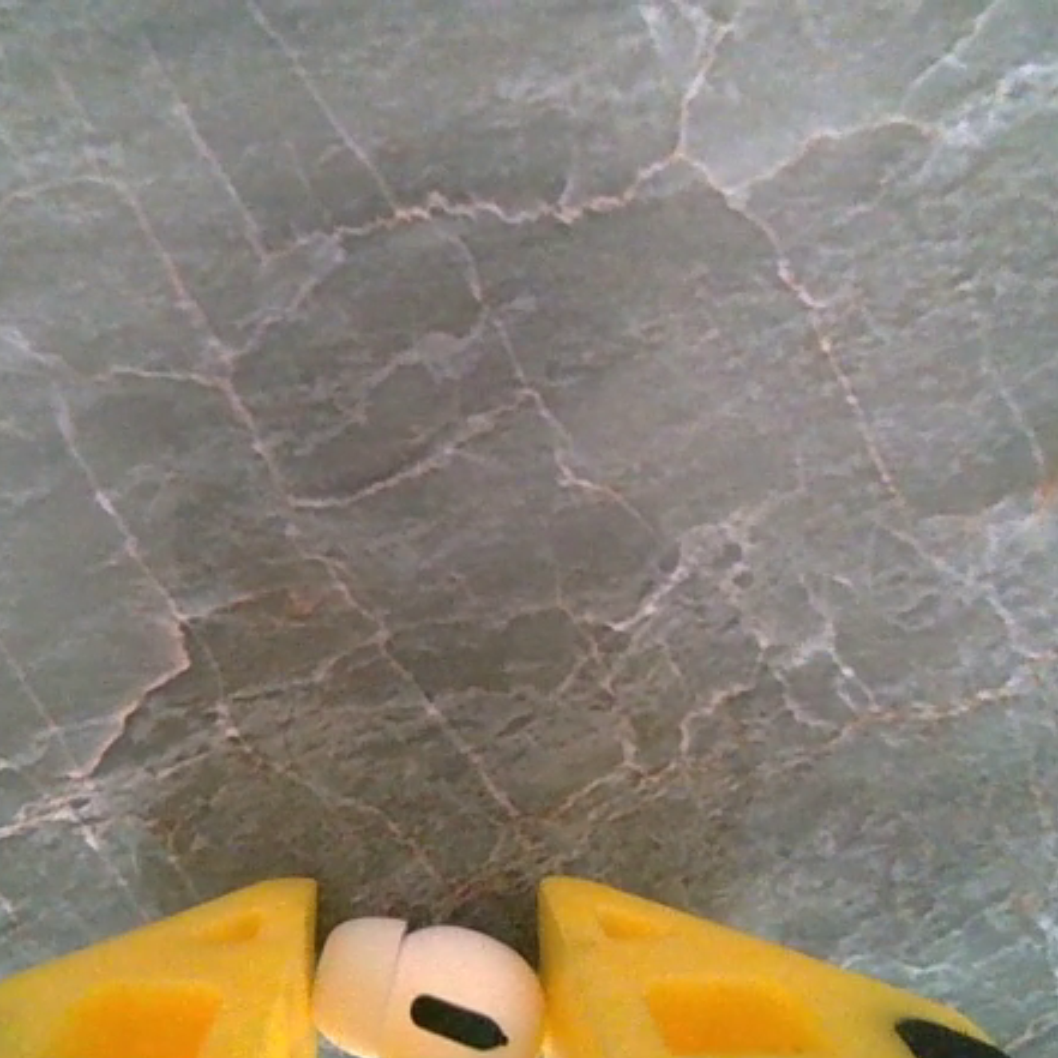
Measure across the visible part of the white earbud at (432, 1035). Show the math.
Real size ≈ 2.0 cm
Opposite edges: (325, 1035), (540, 1035)
Size in pixels = 540 - 325 = 215 px
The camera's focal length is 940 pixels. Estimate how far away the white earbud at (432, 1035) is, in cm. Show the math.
Depth = focal length × real size / size in pixels = 940 × 2.0 / 215 = 8.7 cm
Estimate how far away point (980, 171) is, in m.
0.072
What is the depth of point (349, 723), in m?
0.087
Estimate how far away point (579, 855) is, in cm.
9.1
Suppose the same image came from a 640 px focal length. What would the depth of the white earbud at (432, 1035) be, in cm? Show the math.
Depth = focal length × real size / size in pixels = 640 × 2.0 / 215 = 6.0 cm
